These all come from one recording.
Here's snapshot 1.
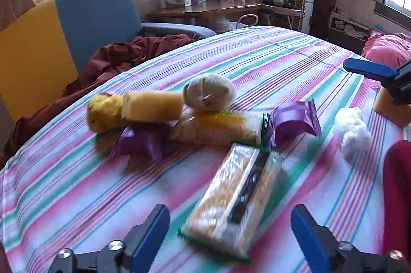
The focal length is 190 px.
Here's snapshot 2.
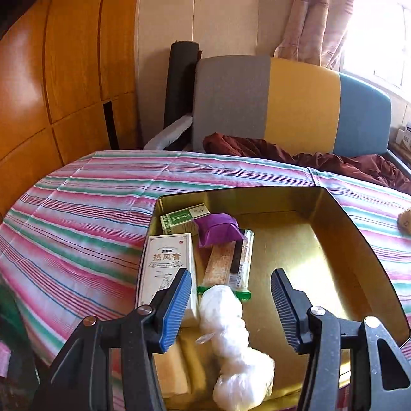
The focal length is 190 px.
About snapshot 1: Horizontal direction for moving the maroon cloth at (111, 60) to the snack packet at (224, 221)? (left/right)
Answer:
Right.
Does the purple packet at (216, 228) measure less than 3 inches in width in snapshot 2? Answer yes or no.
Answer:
Yes.
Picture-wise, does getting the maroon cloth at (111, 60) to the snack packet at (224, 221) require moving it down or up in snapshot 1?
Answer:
Down.
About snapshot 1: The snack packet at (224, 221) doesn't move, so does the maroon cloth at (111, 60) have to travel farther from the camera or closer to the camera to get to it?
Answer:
Closer.
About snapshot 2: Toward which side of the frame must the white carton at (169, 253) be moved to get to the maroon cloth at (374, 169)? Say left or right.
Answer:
Right.
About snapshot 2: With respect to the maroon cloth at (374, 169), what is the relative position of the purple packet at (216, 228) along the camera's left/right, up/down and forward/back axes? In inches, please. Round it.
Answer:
21 inches left, then 8 inches down, then 12 inches back.
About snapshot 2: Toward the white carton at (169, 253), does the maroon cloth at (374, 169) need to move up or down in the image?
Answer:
Down.
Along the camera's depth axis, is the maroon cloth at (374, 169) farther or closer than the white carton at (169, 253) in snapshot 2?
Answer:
Farther.
